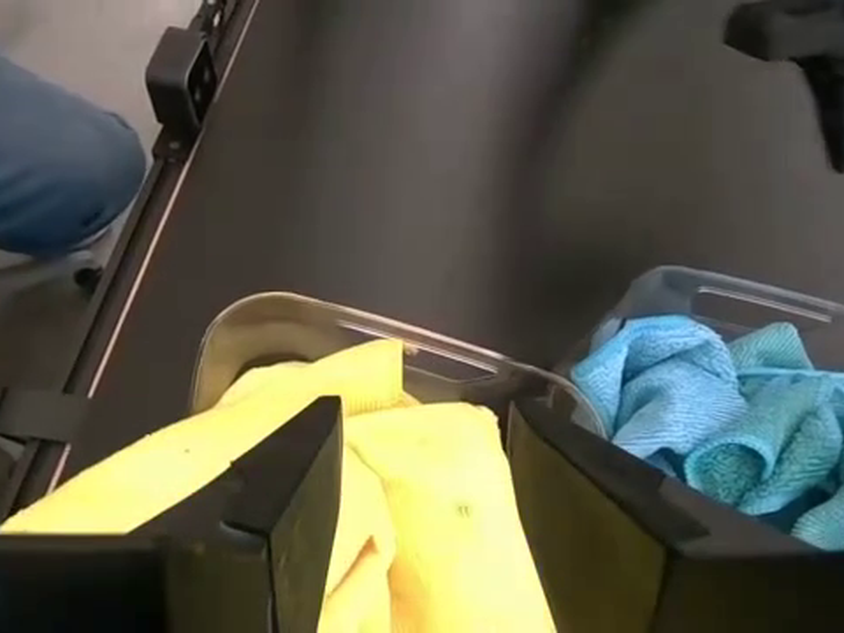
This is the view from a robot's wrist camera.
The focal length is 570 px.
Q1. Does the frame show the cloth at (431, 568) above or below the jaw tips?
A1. below

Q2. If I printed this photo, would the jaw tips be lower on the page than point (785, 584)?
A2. no

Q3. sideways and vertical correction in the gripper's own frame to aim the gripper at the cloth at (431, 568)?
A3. right by 0.006 meters, down by 0.080 meters

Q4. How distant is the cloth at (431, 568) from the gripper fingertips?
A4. ~0.092 meters

